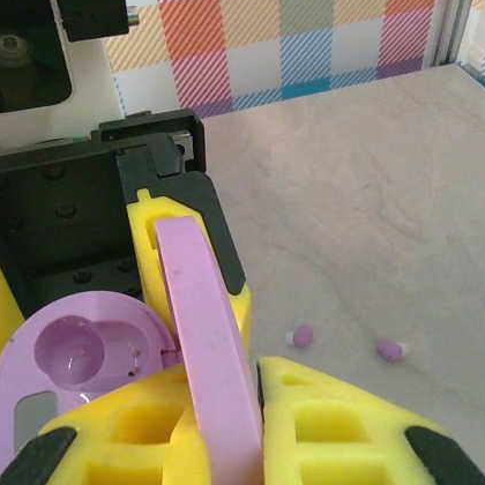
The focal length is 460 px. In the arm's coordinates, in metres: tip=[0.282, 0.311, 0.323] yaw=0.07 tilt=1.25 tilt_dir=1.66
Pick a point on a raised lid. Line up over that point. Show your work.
Raised lid: at (204, 358)
Going straight down, the gripper lands at: (240, 380)
Error right in the picture ≈ -0.004 m
Error up in the picture ≈ -0.010 m (as if seen from straight overhead; perspective puts the point's pixel above the landing spot)
Picture right, in the arm's axes = (cos(yaw), sin(yaw)) = (cos(0.07), sin(0.07)) = (0.998, 0.070)
Picture up, in the arm's axes = (-sin(yaw), cos(yaw)) = (-0.070, 0.998)
Move = error right × picture right + error up × picture up = -0.004 × (0.998, 0.070) + (-0.010) × (-0.070, 0.998) = (-0.003, -0.010) m
New position = tip + move = (0.282, 0.311) + (-0.003, -0.010) = (0.279, 0.301) m
Length of the move = √((-0.003)² + (-0.010)²) = 0.010 m
Already lined up (within 0.02 m)? 0.010 < 0.02, so yes
